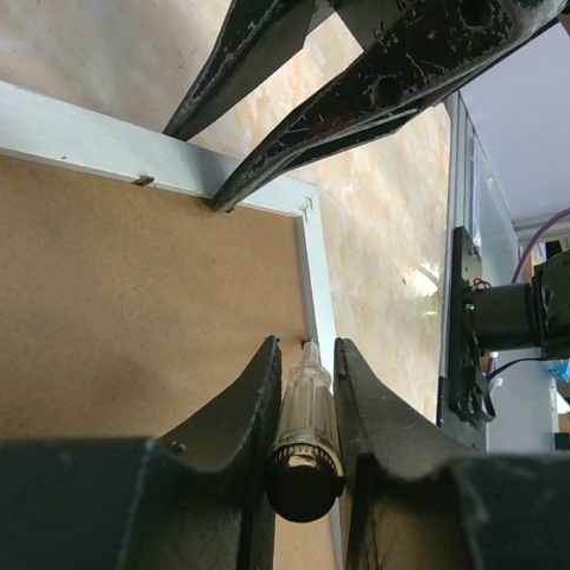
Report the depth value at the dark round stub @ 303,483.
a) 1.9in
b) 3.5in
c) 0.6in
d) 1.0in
b)
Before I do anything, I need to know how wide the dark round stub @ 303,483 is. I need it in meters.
0.013m.
